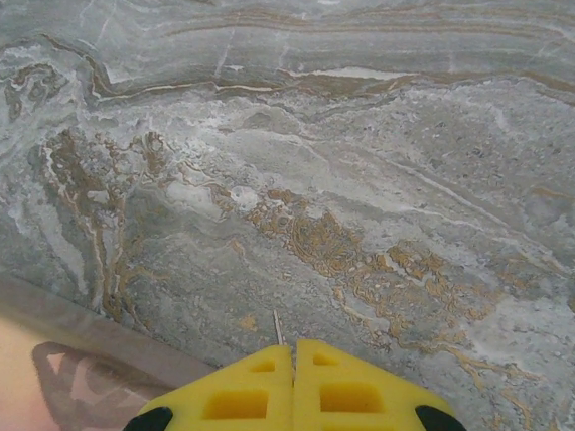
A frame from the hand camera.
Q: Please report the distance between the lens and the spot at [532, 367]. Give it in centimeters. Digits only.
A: 15.6
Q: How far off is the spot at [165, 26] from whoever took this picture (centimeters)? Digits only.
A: 27.0
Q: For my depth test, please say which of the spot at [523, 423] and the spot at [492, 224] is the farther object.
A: spot at [492, 224]
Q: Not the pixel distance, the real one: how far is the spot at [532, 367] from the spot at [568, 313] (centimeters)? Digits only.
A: 2.7
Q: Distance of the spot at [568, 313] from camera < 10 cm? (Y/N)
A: N
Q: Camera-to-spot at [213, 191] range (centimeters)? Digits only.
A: 21.7
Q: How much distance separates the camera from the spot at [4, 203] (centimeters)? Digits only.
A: 25.1
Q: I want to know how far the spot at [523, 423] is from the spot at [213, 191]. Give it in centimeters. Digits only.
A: 17.5
